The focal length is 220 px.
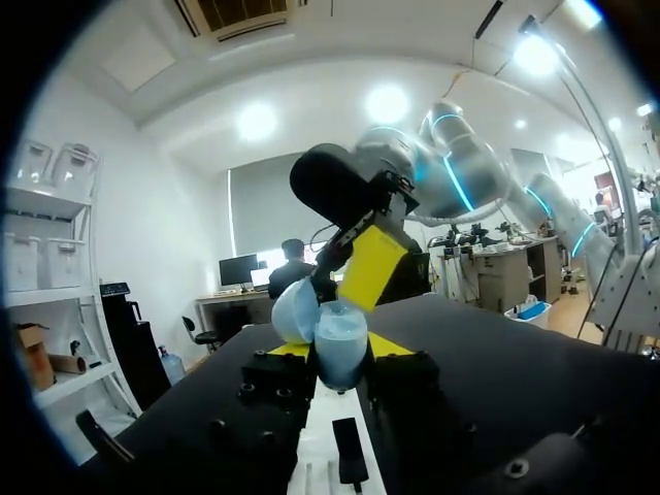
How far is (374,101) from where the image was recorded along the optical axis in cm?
187.5

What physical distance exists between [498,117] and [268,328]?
3.51 meters

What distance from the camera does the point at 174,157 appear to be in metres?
1.83

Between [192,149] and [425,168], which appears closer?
[425,168]

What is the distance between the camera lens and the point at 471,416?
0.468 ft

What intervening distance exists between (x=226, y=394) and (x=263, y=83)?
2059mm

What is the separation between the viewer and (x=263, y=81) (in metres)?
1.34

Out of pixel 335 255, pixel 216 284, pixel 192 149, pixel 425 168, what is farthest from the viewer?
pixel 216 284

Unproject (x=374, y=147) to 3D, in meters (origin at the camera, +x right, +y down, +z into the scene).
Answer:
(0.042, -0.125, 0.236)

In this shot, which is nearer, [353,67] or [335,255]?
[335,255]

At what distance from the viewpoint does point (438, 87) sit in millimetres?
1588

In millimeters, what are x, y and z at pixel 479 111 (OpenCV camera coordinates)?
(1795, -1812, 1925)

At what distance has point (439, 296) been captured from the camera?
660 millimetres

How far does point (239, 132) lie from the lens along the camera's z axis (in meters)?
1.96

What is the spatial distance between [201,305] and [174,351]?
0.67 m

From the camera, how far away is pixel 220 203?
2708 millimetres

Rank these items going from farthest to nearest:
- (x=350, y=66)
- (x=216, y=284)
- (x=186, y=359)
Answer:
(x=216, y=284) > (x=186, y=359) > (x=350, y=66)

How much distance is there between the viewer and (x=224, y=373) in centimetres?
33.0

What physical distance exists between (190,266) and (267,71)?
2.13 meters

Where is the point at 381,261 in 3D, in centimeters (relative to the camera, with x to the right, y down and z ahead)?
(2.1, 0.5, 10.9)

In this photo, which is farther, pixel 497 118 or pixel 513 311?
pixel 497 118

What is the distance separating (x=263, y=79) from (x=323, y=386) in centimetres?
204.7

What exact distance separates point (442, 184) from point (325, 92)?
1991mm
